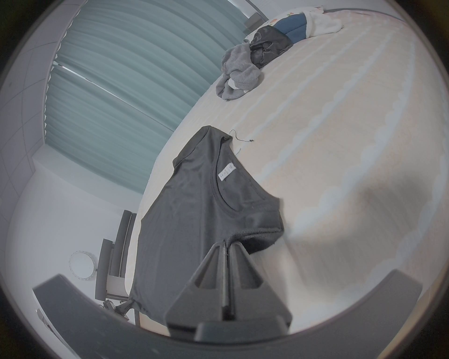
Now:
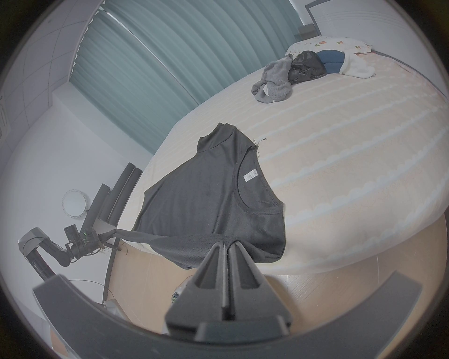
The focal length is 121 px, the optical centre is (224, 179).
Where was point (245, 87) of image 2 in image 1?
[211, 95]
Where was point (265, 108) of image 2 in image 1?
[238, 103]
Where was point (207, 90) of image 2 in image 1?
[177, 115]
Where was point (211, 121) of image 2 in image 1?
[184, 144]
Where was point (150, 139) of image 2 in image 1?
[137, 181]
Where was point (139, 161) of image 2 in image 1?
[133, 205]
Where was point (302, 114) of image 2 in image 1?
[291, 88]
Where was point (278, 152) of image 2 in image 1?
[283, 155]
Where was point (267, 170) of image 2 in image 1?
[278, 193]
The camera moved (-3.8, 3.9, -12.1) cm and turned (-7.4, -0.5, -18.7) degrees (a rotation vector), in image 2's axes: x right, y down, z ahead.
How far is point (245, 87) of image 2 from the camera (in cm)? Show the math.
Same point in image 1: (211, 95)
Lens distortion: too large to triangulate
Depth by eye ≈ 70.3 cm
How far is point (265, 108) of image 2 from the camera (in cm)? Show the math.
Same point in image 1: (238, 103)
Lens distortion: too large to triangulate
Depth by eye ≈ 39.6 cm
